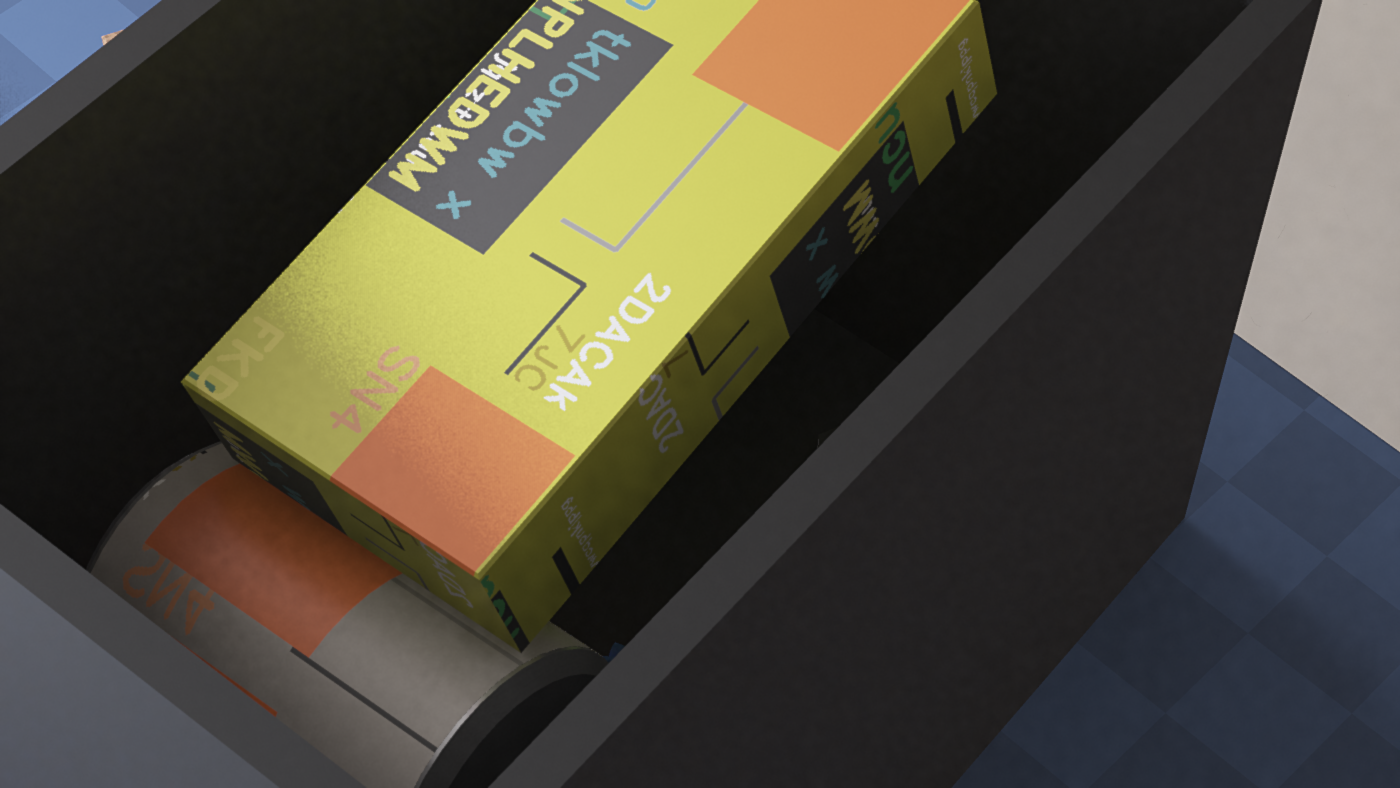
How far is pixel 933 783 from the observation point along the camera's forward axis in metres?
0.761

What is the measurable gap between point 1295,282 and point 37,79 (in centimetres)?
95.1

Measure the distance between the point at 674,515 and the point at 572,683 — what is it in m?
0.209

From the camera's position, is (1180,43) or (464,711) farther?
(1180,43)

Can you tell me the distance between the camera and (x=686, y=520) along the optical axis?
32.55 inches

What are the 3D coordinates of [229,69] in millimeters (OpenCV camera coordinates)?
(-109, -75, 666)

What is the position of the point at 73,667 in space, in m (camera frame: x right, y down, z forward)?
(-0.124, 0.054, 0.570)

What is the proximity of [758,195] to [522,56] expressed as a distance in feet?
0.237

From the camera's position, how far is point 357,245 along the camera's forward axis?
0.638 m

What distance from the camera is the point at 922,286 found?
0.825 metres

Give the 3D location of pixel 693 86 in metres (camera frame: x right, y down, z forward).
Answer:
(-0.001, -0.069, 0.642)

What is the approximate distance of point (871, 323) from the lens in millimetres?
856

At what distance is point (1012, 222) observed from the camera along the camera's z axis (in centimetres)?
77.6

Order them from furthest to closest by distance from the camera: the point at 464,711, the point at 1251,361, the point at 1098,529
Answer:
the point at 1251,361 > the point at 1098,529 > the point at 464,711

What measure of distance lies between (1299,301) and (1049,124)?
98.2 centimetres

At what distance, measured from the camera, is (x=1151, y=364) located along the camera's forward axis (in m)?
0.710

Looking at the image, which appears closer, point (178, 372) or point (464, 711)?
point (464, 711)

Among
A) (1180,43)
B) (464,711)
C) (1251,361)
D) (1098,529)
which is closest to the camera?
(464,711)

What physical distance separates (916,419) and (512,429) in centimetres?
8.5

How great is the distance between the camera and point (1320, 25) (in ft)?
5.953

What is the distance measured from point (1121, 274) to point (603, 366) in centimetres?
12.4

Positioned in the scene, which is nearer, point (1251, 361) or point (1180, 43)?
point (1180, 43)

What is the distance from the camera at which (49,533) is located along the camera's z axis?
27.98 inches
